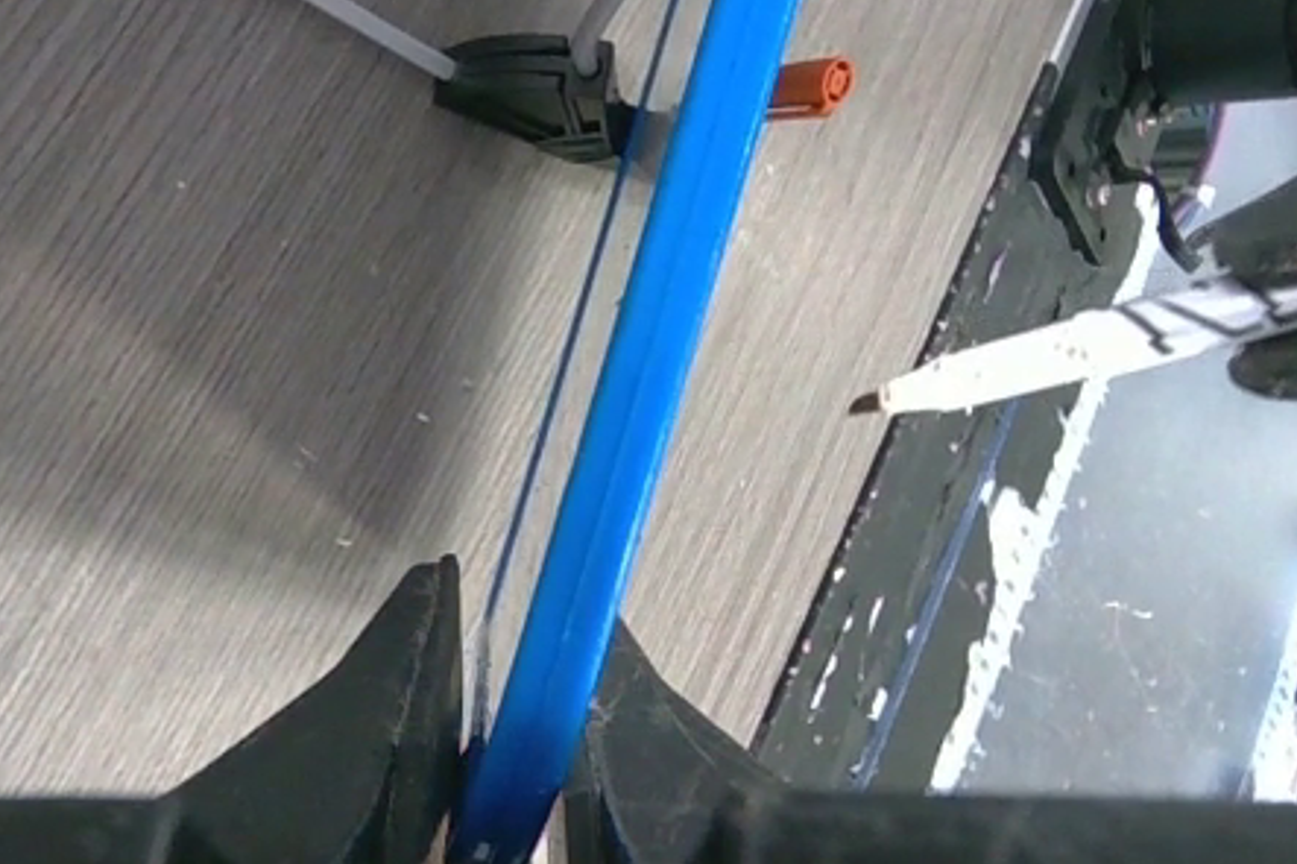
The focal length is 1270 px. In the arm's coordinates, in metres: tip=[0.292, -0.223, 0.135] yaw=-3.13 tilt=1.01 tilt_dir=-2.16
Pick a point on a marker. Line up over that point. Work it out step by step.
Marker: pixel (1225, 311)
Going straight down, the gripper lands at: (74, 494)
Gap right in the picture ≈ 0.089 m
Gap up in the picture ≈ 0.033 m
Picture right, in the arm's axes = (cos(yaw), sin(yaw)) = (cos(-3.13), sin(-3.13)) = (-1.000, -0.012)
Picture up, in the arm's axes = (-sin(yaw), cos(yaw)) = (0.012, -1.000)
Move = gap right × picture right + gap up × picture up = 0.089 × (-1.000, -0.012) + 0.033 × (0.012, -1.000) = (-0.089, -0.034) m
Goal = tip + move = (0.292, -0.223) + (-0.089, -0.034) = (0.203, -0.257) m
Distance to move = √((-0.089)² + (-0.034)²) = 0.095 m
Already lined up (within 0.02 m)? 0.095 ≥ 0.02, so no
